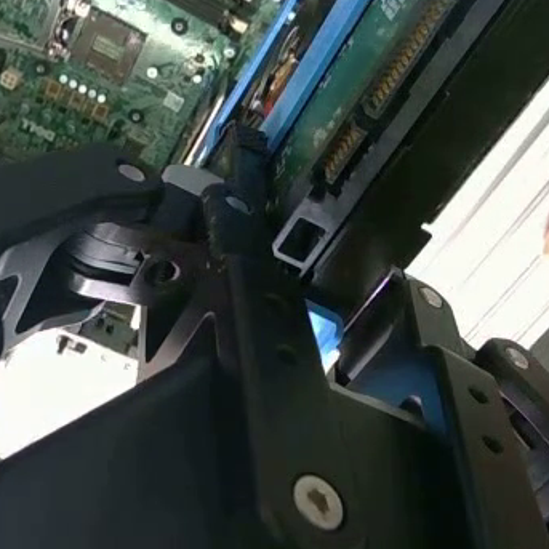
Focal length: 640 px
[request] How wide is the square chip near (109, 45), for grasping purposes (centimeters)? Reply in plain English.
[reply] Best guess: 4.1 cm.
